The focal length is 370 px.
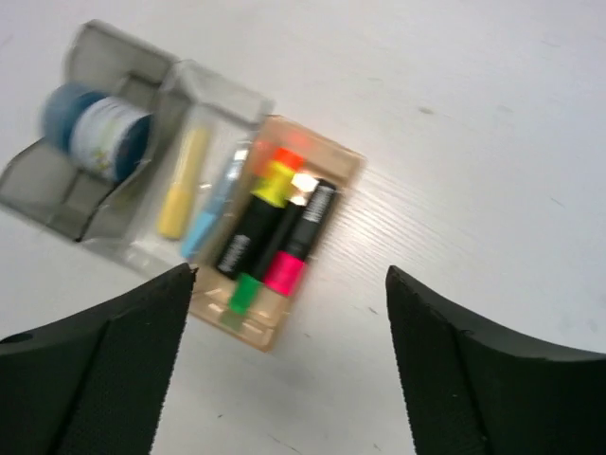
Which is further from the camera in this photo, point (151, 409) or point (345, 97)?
point (345, 97)

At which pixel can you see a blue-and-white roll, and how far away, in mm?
[99, 133], 277 mm

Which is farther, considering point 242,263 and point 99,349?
point 242,263

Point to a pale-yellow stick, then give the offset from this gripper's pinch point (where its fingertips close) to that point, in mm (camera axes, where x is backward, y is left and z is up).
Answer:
[182,185], offset (-187, 104, 60)

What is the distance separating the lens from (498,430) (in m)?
0.067

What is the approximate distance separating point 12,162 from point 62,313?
0.451 ft

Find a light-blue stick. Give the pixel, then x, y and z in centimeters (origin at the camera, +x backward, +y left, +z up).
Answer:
(210, 214), at (-32.2, 8.0, 1.6)

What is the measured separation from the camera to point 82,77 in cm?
30.0

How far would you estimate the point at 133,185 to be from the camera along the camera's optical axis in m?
0.319

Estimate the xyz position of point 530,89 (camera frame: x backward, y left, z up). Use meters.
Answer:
(-0.341, -0.211, 0.133)

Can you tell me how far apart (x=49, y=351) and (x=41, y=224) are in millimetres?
326

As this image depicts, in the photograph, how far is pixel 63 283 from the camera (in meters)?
0.336

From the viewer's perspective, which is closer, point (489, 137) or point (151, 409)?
point (151, 409)

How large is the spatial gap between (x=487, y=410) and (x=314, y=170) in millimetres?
277

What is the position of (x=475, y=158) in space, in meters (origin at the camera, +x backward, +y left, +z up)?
(-0.337, -0.158, 0.068)

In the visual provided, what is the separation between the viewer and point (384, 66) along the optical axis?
1.133ft

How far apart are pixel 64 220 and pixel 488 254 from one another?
1.271 feet

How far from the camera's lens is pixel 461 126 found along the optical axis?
1.115 feet

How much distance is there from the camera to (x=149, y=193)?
1.117ft

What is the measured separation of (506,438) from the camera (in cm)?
6.6
